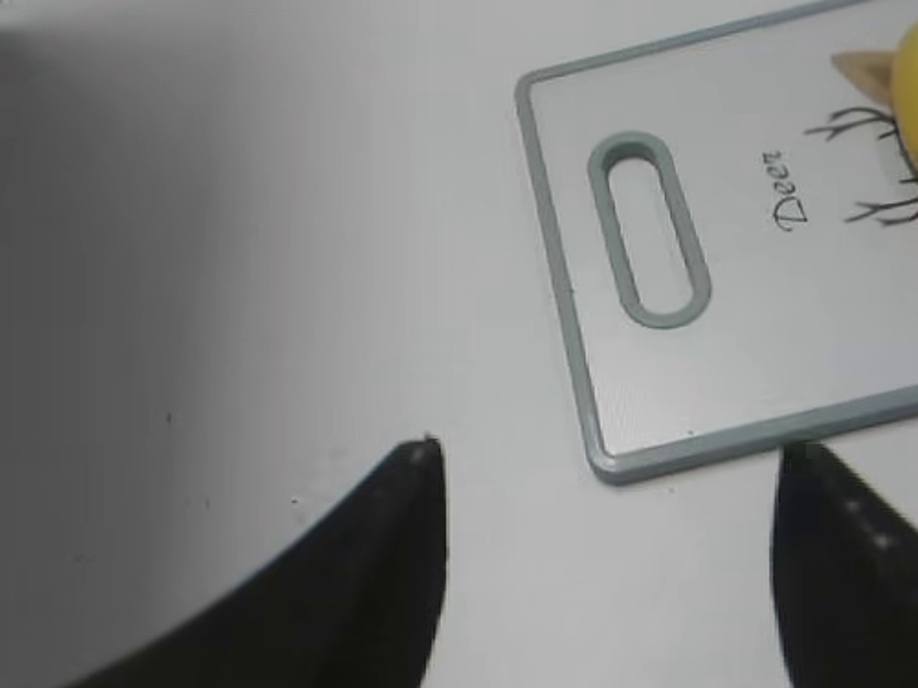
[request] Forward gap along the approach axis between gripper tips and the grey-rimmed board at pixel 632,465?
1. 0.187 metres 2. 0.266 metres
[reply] 1
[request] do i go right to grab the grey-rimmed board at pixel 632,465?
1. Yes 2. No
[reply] 1
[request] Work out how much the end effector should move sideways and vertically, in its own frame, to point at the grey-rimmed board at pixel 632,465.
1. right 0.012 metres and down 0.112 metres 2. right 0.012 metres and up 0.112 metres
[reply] 1
